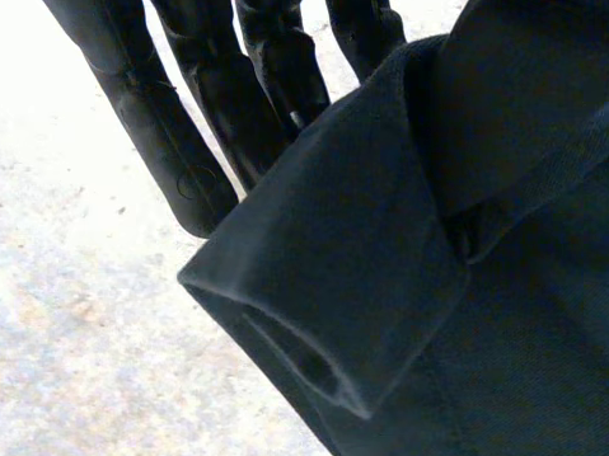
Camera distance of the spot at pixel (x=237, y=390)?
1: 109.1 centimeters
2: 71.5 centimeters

2

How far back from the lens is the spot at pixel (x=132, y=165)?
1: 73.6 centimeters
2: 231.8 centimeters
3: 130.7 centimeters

1

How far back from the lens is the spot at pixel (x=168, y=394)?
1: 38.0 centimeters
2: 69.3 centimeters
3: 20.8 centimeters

2

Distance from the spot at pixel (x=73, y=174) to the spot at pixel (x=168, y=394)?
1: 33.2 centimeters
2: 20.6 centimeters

1

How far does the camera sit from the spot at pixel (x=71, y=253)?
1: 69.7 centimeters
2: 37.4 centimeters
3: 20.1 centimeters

1

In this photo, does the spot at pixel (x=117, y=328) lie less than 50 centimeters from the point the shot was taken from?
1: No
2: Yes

1

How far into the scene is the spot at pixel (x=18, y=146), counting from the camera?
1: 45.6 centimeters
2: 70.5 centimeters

2

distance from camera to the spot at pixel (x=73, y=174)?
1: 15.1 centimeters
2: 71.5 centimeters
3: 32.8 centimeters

2

